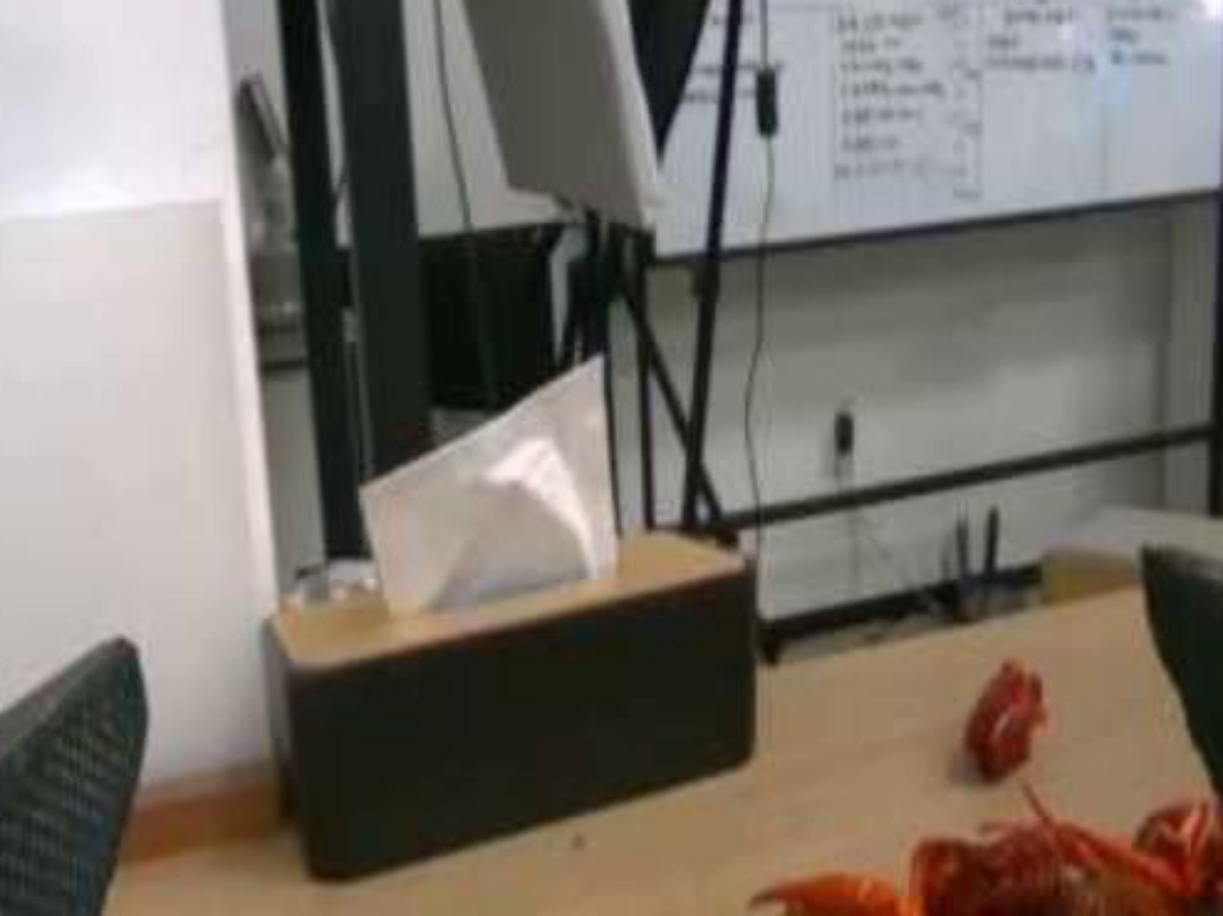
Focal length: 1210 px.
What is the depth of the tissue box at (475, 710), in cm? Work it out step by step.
Actual span: about 22.9 cm
Endpoints: (277, 752), (754, 653)
Span in pixels = sqrt((754 - 277)^2 + (752 - 653)^2) = 487 px
Depth = focal length * actual span / span in pixels = 1210 * 22.9 / 487 = 56.9 cm
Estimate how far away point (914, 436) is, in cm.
303.2
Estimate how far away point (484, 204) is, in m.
2.37
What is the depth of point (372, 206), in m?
0.74
